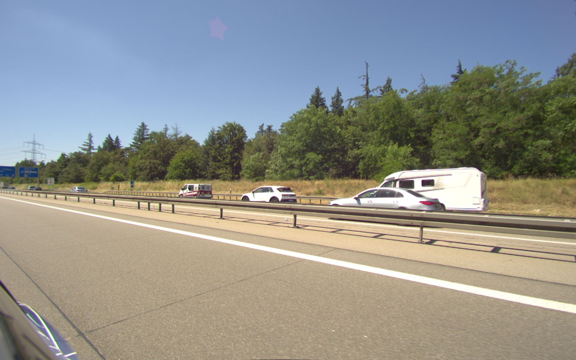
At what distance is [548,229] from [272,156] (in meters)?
54.6

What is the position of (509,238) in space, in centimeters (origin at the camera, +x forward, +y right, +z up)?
(841, 635, -163)

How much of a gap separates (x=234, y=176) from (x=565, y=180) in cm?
6161

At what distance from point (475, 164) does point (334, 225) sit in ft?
95.9

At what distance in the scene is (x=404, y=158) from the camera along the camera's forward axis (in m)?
31.7

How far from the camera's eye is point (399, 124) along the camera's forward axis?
127ft

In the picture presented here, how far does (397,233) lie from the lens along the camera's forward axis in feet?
29.5

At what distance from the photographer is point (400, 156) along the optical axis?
105 feet

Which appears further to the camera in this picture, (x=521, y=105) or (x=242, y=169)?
(x=242, y=169)

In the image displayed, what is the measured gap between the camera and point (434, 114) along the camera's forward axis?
3884cm

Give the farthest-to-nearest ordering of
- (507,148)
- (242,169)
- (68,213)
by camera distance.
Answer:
1. (242,169)
2. (507,148)
3. (68,213)

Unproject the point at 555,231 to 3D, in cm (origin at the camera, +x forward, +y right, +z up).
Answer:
(540, 490, -92)

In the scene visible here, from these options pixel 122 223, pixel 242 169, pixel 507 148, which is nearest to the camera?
pixel 122 223

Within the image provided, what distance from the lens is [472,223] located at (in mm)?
6323

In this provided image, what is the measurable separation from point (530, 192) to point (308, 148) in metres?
31.8

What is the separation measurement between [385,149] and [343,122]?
452 inches

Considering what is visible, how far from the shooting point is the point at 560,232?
17.7 ft

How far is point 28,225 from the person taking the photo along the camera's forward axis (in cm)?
1134

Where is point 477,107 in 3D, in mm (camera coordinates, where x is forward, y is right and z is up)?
(30773, 19954, 7125)

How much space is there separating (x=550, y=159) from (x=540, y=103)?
650 centimetres

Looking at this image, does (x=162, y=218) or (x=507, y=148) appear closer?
(x=162, y=218)

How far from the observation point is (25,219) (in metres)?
13.5

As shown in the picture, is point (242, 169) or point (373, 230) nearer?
point (373, 230)
